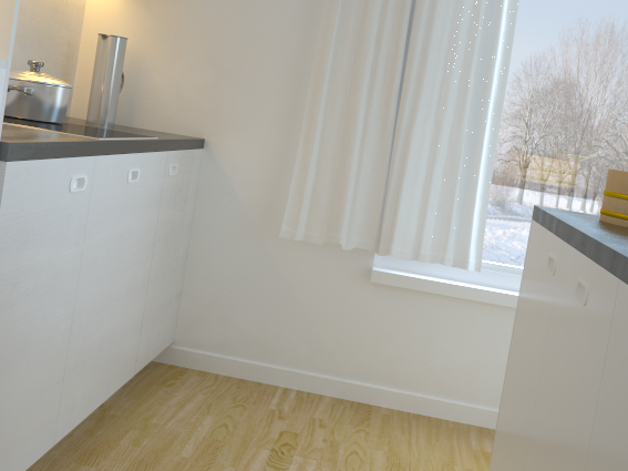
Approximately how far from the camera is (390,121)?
3.82 m

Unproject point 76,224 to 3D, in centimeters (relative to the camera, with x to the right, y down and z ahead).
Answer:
(-62, -3, 255)

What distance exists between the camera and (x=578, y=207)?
397 cm

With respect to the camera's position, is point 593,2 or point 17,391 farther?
point 593,2

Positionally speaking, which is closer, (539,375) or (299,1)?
(539,375)

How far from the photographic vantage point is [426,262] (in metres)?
3.83

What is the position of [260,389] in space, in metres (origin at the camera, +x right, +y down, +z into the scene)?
(-0.21, 0.61, 3.97)

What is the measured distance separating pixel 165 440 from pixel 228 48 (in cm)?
162

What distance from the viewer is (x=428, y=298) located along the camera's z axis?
3.97 meters

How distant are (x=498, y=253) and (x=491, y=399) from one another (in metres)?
0.58

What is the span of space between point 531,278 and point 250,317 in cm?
159

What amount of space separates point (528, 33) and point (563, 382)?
2.20 m

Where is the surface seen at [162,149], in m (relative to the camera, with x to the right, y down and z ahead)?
(-0.52, -0.29, 3.32)

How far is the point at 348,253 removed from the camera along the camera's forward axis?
13.1 feet

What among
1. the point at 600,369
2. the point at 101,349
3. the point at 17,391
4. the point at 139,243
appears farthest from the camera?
the point at 139,243

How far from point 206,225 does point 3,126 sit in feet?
5.05

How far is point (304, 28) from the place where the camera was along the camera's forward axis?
154 inches

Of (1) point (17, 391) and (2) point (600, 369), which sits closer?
(2) point (600, 369)

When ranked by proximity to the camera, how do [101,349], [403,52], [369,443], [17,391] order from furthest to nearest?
[403,52]
[369,443]
[101,349]
[17,391]

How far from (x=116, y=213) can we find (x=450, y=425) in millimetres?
1723

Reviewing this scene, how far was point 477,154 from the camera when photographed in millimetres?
3805

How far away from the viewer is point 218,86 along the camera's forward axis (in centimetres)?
397

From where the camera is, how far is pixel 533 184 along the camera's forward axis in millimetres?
3979
